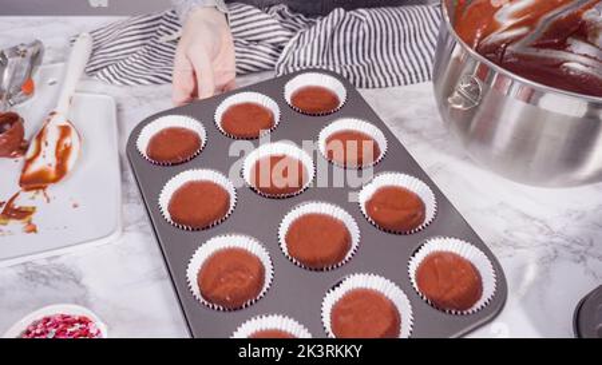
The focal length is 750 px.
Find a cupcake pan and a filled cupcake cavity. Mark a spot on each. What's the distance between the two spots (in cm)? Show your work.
Cupcake pan: pixel (272, 214), depth ≈ 65.3 cm
Filled cupcake cavity: pixel (230, 272), depth ≈ 62.7 cm
Gap across the image ≈ 5.8 cm
Depth gap = 65.3 − 62.7 = 2.6 cm
Distance = √(gap across the image² + depth gap²) = √(5.8² + 2.6²) = 6.4 cm
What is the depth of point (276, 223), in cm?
64.7
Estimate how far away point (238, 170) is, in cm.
68.7
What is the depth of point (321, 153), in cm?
70.0
